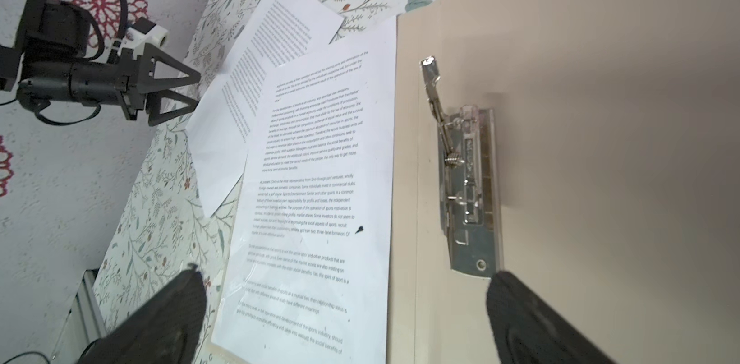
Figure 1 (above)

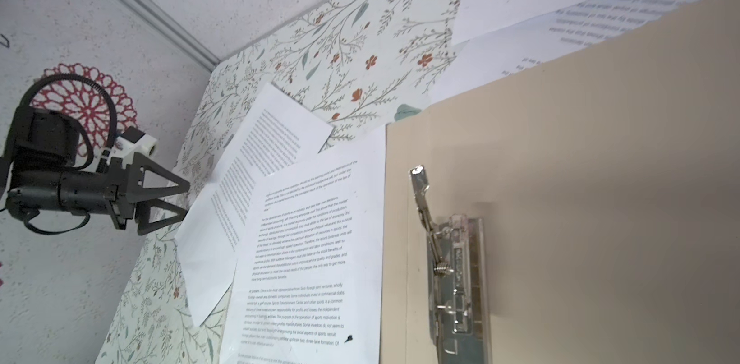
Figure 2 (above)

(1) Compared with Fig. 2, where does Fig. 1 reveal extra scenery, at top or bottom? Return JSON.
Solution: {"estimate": "bottom"}
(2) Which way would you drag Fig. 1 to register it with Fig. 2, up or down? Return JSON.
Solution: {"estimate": "down"}
